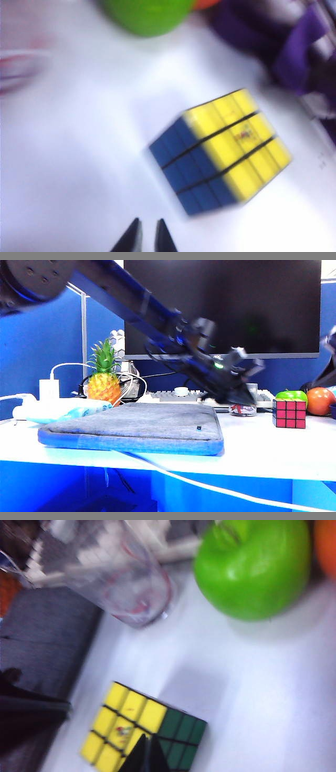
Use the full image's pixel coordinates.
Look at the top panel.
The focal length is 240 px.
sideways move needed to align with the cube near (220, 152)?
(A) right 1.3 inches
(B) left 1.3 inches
A
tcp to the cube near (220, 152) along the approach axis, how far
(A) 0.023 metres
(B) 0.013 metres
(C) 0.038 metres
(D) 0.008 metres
C
